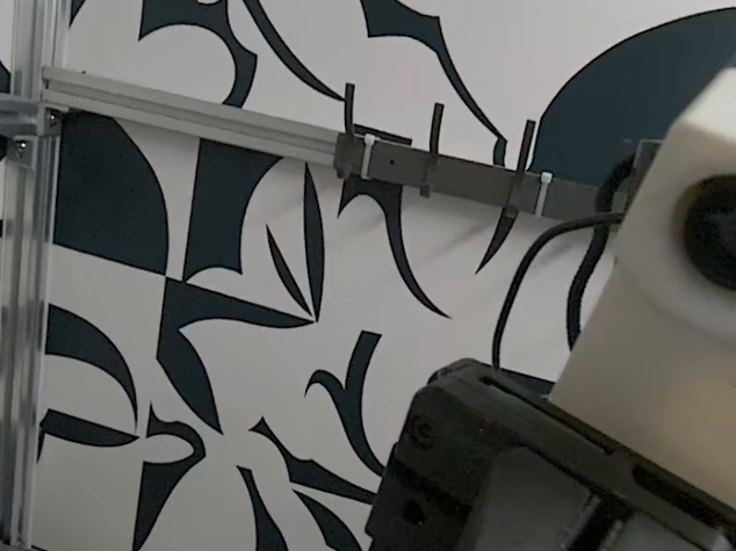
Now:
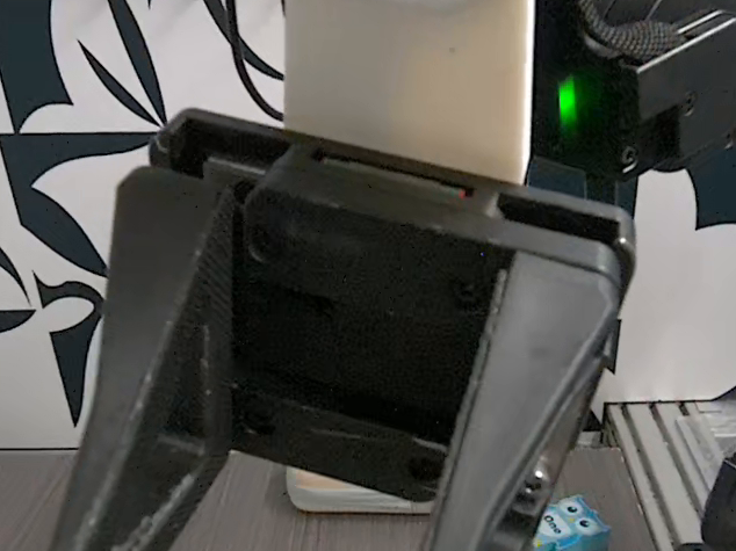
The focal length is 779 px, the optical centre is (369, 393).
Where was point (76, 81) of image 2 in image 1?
[251, 256]
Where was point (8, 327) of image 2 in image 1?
[108, 444]
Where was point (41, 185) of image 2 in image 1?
[187, 331]
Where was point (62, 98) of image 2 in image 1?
[234, 265]
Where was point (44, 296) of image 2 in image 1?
[152, 427]
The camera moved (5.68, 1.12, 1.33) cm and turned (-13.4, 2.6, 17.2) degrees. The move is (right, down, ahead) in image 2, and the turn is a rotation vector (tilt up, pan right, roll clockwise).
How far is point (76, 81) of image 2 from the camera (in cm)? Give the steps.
Same point in image 1: (251, 256)
Lens distortion: small, but non-square pixels can throw off triangulation
Depth ≈ 69.0 cm
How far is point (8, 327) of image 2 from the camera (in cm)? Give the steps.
Same point in image 1: (108, 444)
Lens distortion: small
Corrected for the turn = (108, 444) rotated by (13.4, -2.6, -17.2) degrees = (68, 345)
Disparity in x = 68 − 8 = 60 px
Pixels from centre = 68 − 369 = -301 px
Depth = (focal length × move right − pixels from centre × move ahead) / disparity = (779 × 5.68 − (-301) × 1.33) / 60 = (4424.72 − (-400.33)) / 60 = 4825.05 / 60 = 80.4 cm
